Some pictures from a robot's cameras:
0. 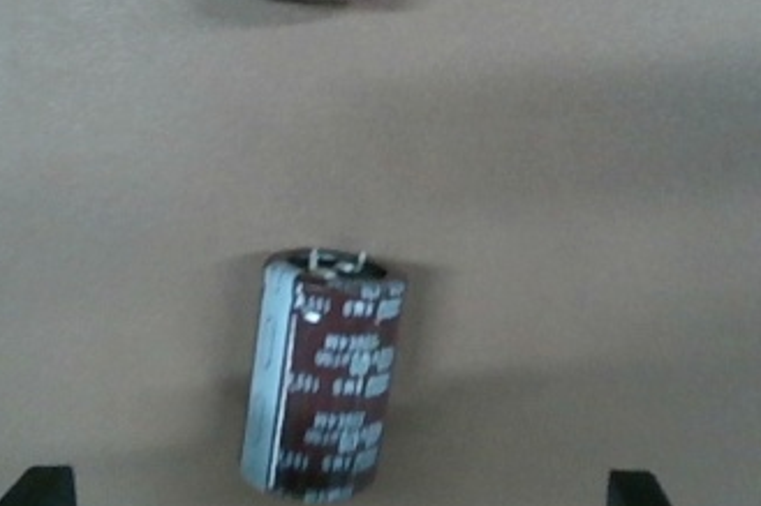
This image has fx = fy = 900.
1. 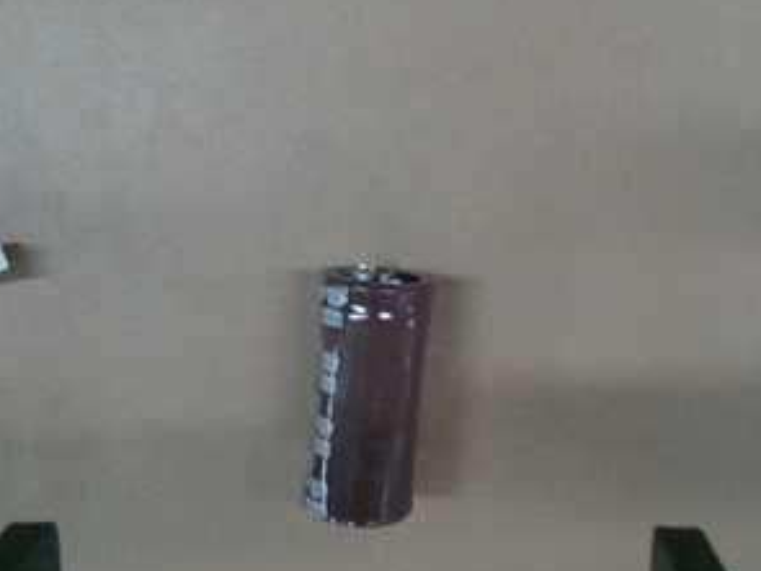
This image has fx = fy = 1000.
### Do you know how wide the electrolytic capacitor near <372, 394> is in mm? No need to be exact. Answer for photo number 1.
25 mm

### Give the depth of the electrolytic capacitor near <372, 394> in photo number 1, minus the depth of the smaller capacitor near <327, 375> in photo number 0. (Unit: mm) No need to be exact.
67 mm

